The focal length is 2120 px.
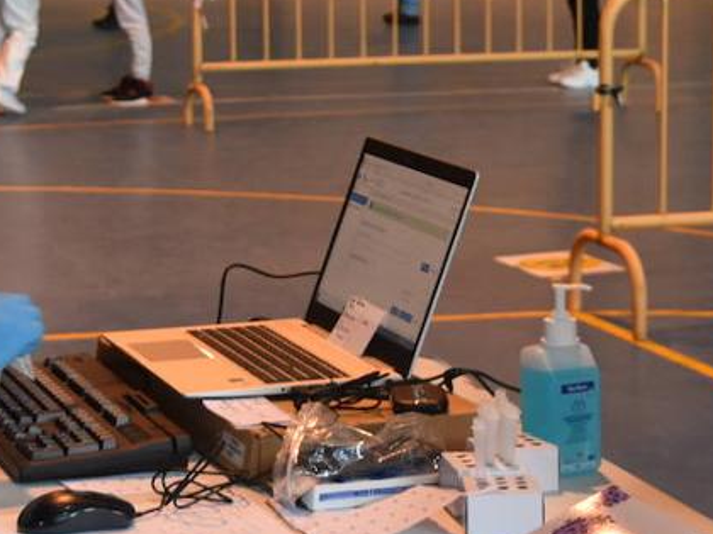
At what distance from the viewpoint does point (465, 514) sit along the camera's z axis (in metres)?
2.78

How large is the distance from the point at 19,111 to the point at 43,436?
9.04 meters

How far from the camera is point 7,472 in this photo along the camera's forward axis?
3091 millimetres

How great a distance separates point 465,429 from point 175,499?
1.41 feet

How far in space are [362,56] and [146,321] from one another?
637 cm

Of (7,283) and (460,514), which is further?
(7,283)

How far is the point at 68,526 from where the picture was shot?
2.84 metres

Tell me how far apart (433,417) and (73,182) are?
6.93 meters

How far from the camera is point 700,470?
547cm

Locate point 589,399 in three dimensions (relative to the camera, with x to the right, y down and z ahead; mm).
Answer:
(329, 186, 2988)

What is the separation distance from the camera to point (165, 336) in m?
3.74

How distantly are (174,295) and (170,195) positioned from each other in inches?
80.7

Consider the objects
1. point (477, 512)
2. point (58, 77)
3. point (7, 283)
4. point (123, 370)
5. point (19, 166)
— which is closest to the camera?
point (477, 512)

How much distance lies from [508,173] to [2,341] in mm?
7388

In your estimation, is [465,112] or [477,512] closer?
[477,512]

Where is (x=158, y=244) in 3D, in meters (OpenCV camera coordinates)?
(-0.77, -0.09, 8.36)

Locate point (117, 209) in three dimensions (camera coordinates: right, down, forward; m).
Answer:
(-1.02, -0.25, 9.13)

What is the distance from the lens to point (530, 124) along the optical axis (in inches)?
449

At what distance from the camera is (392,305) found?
3.43 metres

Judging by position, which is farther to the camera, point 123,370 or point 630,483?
point 123,370

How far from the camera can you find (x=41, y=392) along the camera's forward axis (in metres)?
3.37

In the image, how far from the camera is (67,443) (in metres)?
3.13

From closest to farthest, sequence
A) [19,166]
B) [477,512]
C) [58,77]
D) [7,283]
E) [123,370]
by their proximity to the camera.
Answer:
[477,512], [123,370], [7,283], [19,166], [58,77]
